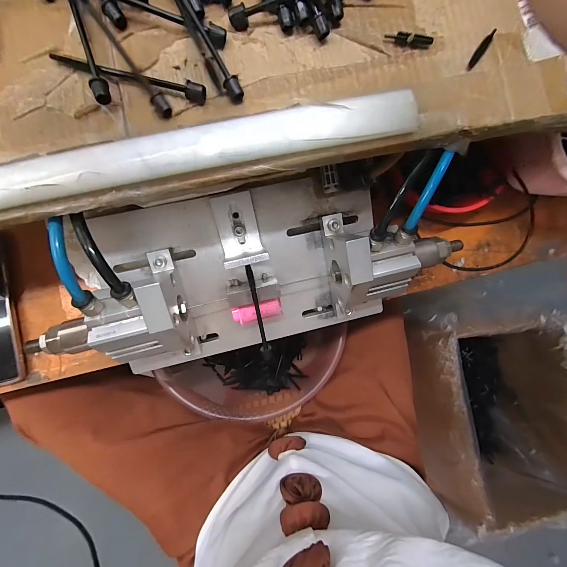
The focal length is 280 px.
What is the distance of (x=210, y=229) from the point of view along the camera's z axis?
270mm

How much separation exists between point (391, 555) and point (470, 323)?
603 millimetres

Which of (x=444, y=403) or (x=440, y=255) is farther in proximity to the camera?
(x=444, y=403)

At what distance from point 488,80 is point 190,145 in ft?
0.71

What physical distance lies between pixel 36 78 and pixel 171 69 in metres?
0.09

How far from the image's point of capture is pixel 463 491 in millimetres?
600

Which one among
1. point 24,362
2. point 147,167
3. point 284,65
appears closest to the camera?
point 147,167

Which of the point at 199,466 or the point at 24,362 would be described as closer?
the point at 24,362

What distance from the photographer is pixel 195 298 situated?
286 millimetres

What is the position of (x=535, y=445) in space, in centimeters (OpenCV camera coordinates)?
(66.8, 43.0, 75.1)

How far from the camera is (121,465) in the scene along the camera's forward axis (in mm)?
374

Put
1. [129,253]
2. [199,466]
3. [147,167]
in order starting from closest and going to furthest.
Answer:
[147,167]
[129,253]
[199,466]

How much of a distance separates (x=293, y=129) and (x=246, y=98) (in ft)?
0.15

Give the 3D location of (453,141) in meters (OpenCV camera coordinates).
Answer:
(0.125, -0.104, 0.207)

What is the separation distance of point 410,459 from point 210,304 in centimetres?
37.6

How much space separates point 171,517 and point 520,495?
2.528ft

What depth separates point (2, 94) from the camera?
0.611 ft

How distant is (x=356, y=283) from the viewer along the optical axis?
0.24 metres

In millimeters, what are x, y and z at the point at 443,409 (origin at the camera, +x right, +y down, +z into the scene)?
(351, 276, 622)

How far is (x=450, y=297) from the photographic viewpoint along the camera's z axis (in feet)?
2.47

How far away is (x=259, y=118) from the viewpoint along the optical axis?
6.95 inches

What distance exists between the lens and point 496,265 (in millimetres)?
352

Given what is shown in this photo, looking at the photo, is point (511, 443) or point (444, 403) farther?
point (511, 443)
